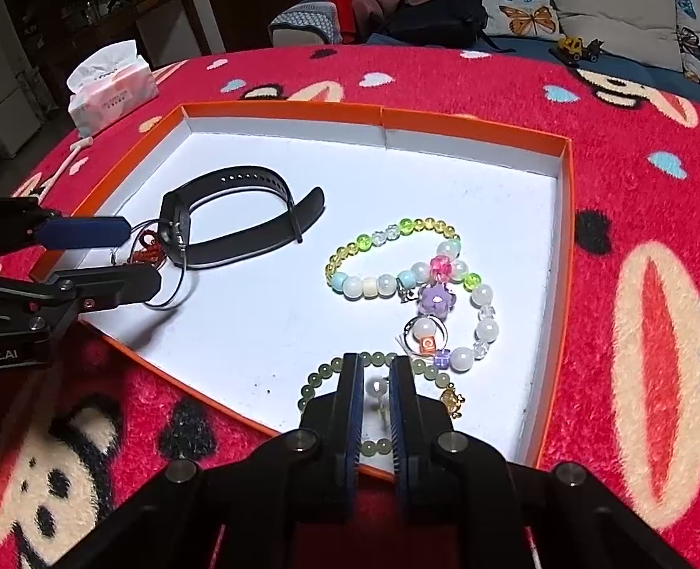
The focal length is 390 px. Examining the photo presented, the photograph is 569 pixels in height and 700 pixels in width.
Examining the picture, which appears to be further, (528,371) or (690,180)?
(690,180)

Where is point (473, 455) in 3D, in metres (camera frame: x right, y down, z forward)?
(0.027, 0.038, 0.077)

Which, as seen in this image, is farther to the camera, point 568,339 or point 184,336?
point 184,336

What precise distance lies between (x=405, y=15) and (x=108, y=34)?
1.70m

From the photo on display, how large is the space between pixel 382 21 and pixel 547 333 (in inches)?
55.60

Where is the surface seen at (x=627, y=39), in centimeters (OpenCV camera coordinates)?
(106.1, -93.3, 97.0)

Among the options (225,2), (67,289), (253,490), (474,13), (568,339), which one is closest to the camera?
(253,490)

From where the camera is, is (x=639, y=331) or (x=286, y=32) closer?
(x=639, y=331)

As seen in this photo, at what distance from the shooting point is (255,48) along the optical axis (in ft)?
7.27

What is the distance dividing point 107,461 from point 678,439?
0.26 metres

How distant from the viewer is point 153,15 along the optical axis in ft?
6.65

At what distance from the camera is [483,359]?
0.15m

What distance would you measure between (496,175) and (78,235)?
247 millimetres

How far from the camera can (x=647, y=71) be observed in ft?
3.04

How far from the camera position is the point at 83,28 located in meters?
1.53

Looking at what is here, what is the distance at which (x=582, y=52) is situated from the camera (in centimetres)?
97.0

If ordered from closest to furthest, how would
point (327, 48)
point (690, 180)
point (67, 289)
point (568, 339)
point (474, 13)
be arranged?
point (67, 289) → point (568, 339) → point (690, 180) → point (327, 48) → point (474, 13)

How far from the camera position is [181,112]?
28.7 centimetres

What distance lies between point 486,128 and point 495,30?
133.6 cm

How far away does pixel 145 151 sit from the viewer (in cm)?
26.7

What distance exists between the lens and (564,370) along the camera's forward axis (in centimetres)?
14.4

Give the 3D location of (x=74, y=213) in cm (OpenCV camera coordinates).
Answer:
(-20.0, -4.8, 22.4)

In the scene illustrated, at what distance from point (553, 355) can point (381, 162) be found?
160mm
